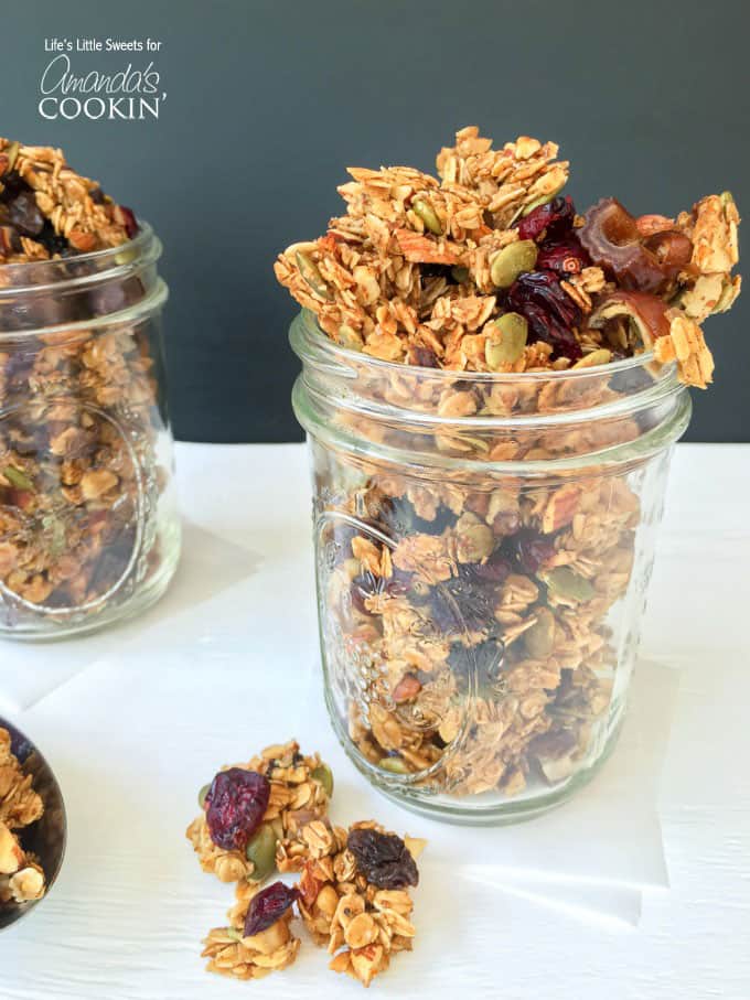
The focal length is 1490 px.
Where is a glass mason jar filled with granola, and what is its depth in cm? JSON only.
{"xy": [495, 462], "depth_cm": 31.4}
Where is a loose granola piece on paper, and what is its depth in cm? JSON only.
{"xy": [357, 902], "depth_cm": 32.9}
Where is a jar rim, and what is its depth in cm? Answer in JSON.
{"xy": [468, 375], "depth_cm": 30.5}
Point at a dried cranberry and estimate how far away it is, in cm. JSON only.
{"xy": [546, 311], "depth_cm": 31.5}
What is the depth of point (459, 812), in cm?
35.8
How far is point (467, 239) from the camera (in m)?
0.332
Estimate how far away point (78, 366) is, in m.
0.414
